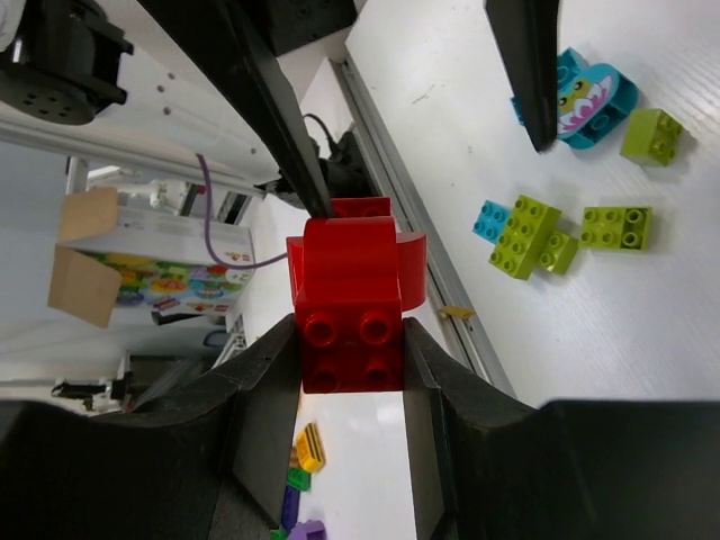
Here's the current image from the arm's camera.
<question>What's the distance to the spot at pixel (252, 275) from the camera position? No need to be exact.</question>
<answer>0.94 metres</answer>
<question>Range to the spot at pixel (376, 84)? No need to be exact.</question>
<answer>0.64 metres</answer>
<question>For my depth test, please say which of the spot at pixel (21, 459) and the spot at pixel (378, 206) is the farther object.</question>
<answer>the spot at pixel (378, 206)</answer>
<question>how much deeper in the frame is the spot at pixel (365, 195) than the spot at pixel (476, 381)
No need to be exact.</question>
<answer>0.52 metres</answer>
